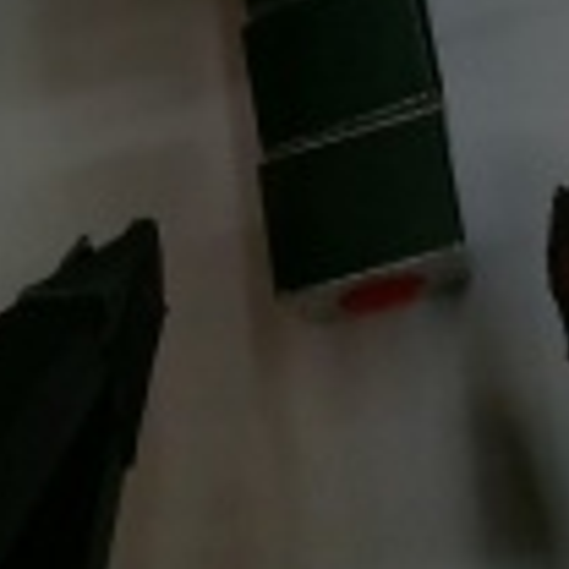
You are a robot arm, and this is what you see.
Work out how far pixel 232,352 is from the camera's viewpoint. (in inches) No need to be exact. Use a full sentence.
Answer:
Pixel 232,352 sits 8 inches from the camera.
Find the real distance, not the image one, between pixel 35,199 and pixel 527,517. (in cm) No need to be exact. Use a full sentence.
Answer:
A string stretched from pixel 35,199 to pixel 527,517 would measure 13 centimetres.
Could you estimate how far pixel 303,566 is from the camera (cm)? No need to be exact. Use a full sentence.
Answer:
From the viewpoint of this photo, pixel 303,566 is 18 centimetres away.
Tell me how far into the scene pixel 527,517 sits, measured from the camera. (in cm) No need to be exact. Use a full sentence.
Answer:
Along the camera's viewing axis, pixel 527,517 is 17 centimetres out.
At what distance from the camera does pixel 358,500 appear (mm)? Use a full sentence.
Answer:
The range from the camera to pixel 358,500 is 183 millimetres.
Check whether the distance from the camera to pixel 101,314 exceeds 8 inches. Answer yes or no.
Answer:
no
